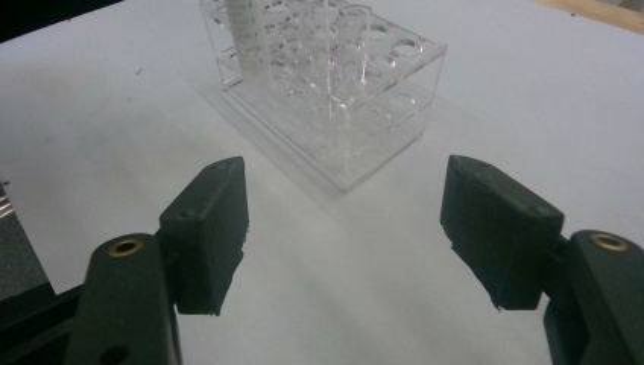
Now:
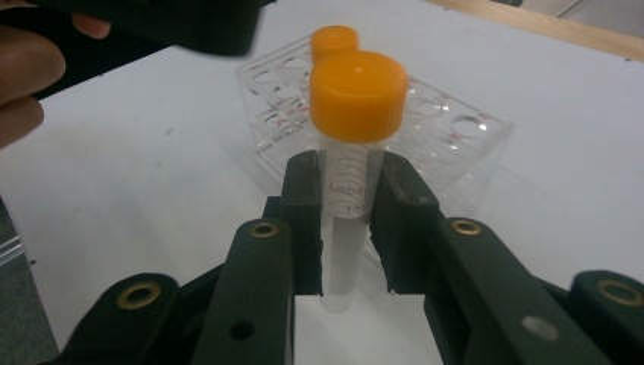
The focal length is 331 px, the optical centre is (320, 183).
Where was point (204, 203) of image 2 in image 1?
[173, 132]
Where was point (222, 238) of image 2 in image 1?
[189, 161]
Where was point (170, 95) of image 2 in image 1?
[141, 39]
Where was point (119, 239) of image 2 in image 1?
[91, 163]
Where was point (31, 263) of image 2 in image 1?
[4, 184]
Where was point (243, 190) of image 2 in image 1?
[210, 122]
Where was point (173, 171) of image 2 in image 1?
[144, 105]
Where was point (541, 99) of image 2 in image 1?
[491, 46]
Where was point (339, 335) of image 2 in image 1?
[292, 235]
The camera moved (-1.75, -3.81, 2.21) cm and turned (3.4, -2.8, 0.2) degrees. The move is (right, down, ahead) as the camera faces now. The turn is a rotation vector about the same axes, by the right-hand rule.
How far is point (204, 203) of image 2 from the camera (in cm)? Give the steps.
In image 1: (173, 132)
Lens distortion: small
With the camera's turn undone = (173, 132) rotated by (-3.4, 2.8, -0.2) degrees = (193, 153)
Parallax in y = 153 − 203 = -50 px
Pixels from centre = 153 − 183 = -30 px
Depth = (focal length × move down − pixels from centre × move ahead) / parallax = (331 × (-3.81) − (-30) × 2.21) / (-50) = (-1261.11 − (-66.3)) / (-50) = -1194.81 / (-50) = 23.9 cm
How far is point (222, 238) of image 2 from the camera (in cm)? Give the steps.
In image 1: (189, 161)
Lens distortion: small
With the camera's turn undone = (189, 161) rotated by (-3.4, 2.8, -0.2) degrees = (208, 181)
Parallax in y = 181 − 238 = -57 px
Pixels from centre = 181 − 183 = -2 px
Depth = (focal length × move down − pixels from centre × move ahead) / parallax = (331 × (-3.81) − (-2) × 2.21) / (-57) = (-1261.11 − (-4.42)) / (-57) = -1256.69 / (-57) = 22.0 cm
